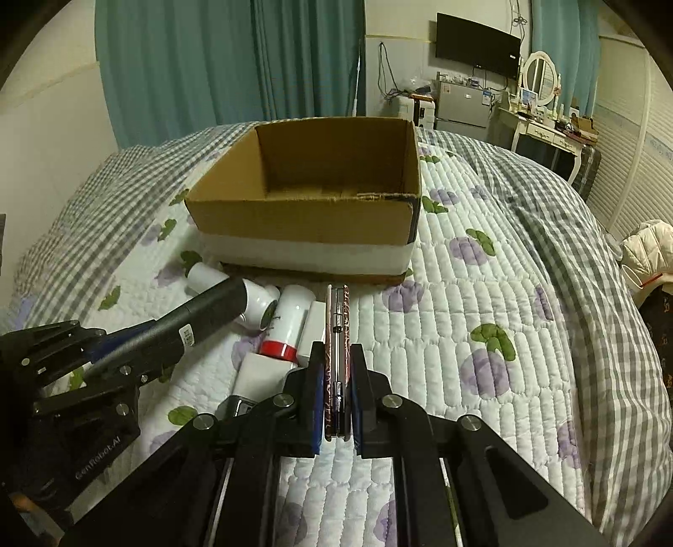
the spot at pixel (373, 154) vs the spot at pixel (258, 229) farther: The spot at pixel (373, 154)
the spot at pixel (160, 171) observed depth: 409mm
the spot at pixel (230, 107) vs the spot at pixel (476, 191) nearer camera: The spot at pixel (476, 191)
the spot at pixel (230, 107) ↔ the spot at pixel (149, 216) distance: 1658mm
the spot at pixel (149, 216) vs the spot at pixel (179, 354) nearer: The spot at pixel (179, 354)
